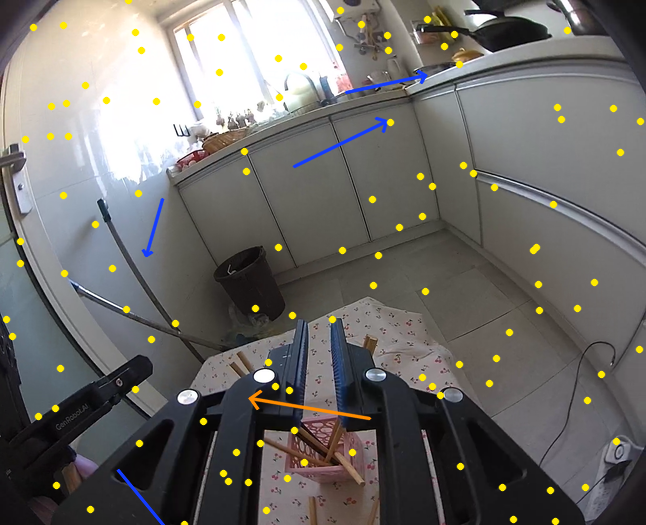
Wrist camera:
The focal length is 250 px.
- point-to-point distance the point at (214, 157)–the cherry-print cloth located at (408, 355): 1.089 m.
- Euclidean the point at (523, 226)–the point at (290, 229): 0.991 m.
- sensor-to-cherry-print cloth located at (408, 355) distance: 0.415 m.
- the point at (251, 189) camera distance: 1.088 m.
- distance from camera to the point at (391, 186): 1.117 m.
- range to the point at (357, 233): 1.227 m.
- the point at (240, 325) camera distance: 1.022 m.
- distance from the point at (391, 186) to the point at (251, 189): 0.666 m.
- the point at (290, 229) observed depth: 1.194 m.
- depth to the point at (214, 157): 0.990 m.
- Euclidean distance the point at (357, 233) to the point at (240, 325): 0.712 m.
